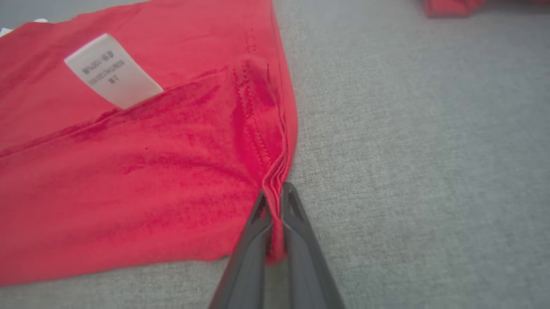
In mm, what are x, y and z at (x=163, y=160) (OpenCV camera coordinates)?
(-59, -6, 112)

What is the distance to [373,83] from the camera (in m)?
0.11

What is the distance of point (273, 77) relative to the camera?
0.393ft

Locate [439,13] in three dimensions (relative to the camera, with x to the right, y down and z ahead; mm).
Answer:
(101, -97, 124)

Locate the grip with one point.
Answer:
(304, 246)

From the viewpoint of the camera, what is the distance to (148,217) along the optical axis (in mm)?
102

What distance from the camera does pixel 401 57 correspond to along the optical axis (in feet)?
0.38

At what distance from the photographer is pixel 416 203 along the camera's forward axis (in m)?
0.09

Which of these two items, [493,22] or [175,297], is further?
[493,22]

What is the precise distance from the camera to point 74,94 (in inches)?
5.87

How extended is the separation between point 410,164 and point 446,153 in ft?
0.05

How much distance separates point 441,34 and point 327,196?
0.12m

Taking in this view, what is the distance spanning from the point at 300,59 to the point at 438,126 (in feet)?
0.27

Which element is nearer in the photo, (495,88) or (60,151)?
(495,88)

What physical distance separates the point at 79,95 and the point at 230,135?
0.13 meters

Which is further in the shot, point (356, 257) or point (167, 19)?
point (167, 19)

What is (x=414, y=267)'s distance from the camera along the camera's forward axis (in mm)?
79

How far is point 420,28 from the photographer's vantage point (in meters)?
0.12
